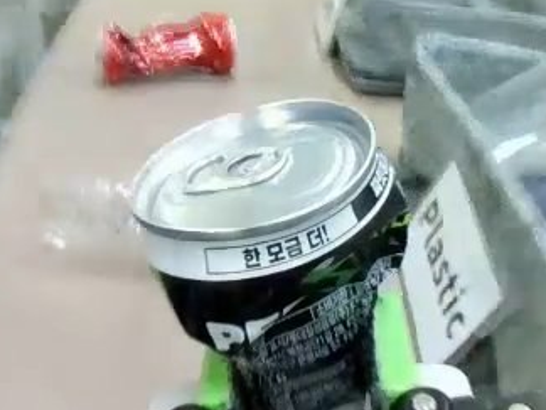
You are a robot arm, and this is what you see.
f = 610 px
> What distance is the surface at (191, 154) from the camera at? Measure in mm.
127 millimeters
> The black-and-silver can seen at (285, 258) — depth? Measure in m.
0.104 meters
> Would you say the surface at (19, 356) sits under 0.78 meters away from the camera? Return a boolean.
True
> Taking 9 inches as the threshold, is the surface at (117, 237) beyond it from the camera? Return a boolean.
True
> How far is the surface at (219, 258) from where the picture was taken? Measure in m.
0.104 meters
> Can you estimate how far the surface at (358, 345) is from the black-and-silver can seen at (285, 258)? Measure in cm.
3.0 centimeters
